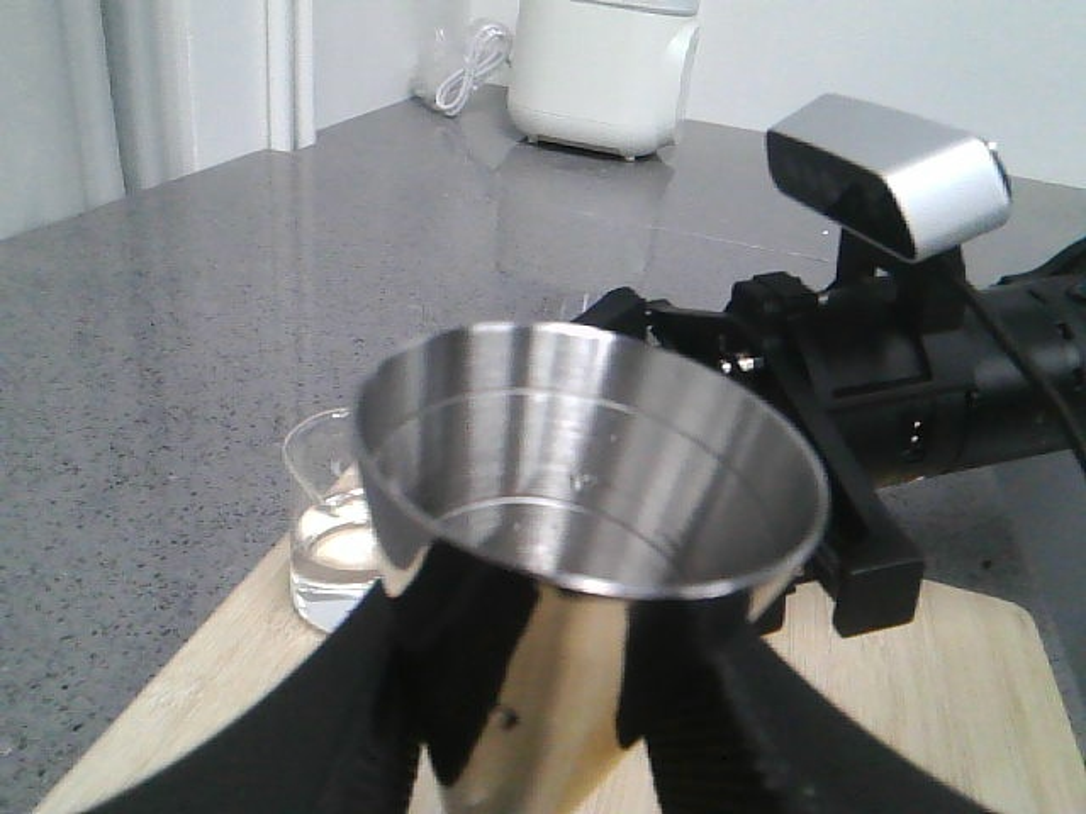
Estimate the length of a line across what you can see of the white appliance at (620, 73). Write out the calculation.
True span ≈ 20.1 cm
Opposite edges: (514, 61), (687, 81)
Span in pixels = √((687 - 514)² + (81 - 61)²) = 174 px
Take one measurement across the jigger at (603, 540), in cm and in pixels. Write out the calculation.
True span ≈ 4.6 cm
Opposite edges: (567, 324), (637, 737)
Span in pixels = √((637 - 567)² + (737 - 324)²) = 419 px
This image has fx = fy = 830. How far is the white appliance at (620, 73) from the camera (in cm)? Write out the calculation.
Depth = focal length × true span / span in pixels = 830 × 20.1 / 174 = 95.9 cm
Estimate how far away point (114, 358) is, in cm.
44.3
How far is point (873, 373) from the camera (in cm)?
23.6
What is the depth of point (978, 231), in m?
0.21
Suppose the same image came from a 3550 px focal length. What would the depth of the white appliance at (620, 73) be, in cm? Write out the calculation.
Depth = focal length × true span / span in pixels = 3550 × 20.1 / 174 = 410.1 cm
